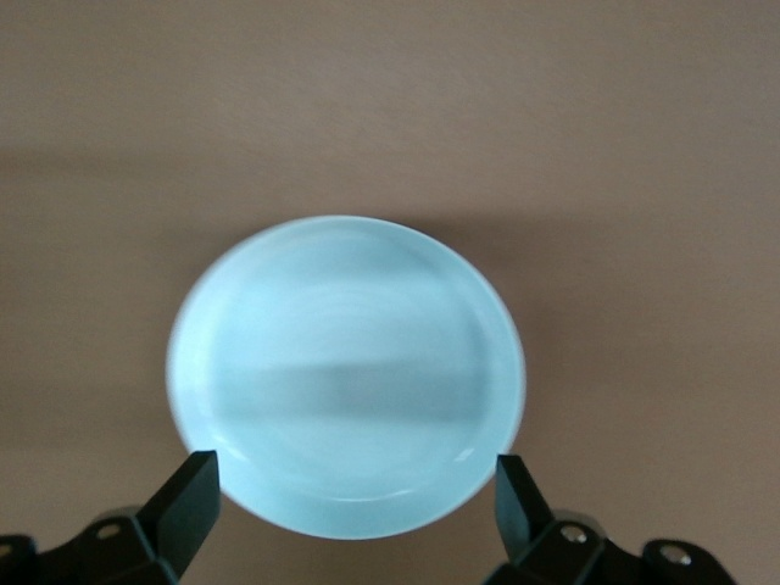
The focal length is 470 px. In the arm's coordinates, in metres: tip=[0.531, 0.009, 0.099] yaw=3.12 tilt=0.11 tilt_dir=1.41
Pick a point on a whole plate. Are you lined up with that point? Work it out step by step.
Whole plate: at (347, 378)
Going straight down, the gripper lands at: (374, 362)
Offset right in the picture ≈ -0.016 m
Offset up in the picture ≈ -0.009 m
Picture right, in the arm's axes = (cos(yaw), sin(yaw)) = (cos(3.12), sin(3.12)) = (-1.000, 0.022)
Picture up, in the arm's axes = (-sin(yaw), cos(yaw)) = (-0.022, -1.000)
Move = offset right × picture right + offset up × picture up = -0.016 × (-1.000, 0.022) + (-0.009) × (-0.022, -1.000) = (0.016, 0.009) m
Target = tip + move = (0.531, 0.009) + (0.016, 0.009) = (0.547, 0.018) m
Distance to move = √(0.016² + 0.009²) = 0.018 m
Lined up (within 0.02 m)? 0.018 < 0.02, so yes
